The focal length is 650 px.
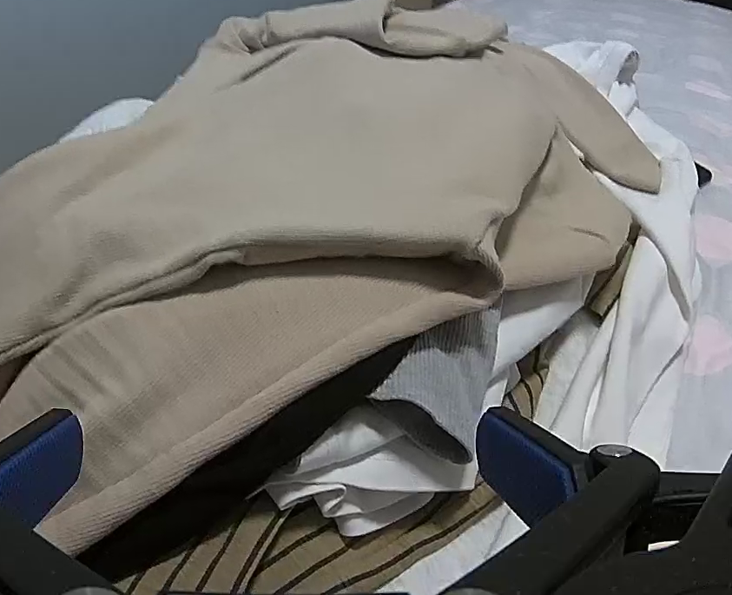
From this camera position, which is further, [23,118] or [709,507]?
[23,118]

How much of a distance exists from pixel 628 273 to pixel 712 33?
1043 mm

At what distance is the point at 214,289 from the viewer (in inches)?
9.78

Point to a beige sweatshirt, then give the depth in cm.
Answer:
(280, 194), 27.3 cm

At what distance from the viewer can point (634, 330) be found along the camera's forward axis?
0.364 meters

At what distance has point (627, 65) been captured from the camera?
0.582m

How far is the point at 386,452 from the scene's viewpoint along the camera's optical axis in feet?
0.842

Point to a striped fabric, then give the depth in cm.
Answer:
(280,541), 23.9 cm

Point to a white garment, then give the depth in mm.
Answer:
(659, 271), 388 mm

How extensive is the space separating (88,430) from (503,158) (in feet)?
0.756

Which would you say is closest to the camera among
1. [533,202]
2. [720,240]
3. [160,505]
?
[160,505]

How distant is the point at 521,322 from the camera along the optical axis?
31.8 cm

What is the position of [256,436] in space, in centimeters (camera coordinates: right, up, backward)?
(-3.9, -5.1, -23.1)

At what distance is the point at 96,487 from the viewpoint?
0.218 metres

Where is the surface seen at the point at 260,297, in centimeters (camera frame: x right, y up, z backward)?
(-4.1, 0.0, -24.8)

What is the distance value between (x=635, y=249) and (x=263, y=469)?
0.285 meters

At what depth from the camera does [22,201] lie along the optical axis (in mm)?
280

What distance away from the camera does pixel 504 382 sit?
30.9cm

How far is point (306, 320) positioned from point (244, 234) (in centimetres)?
4.2

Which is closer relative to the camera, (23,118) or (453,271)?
(453,271)
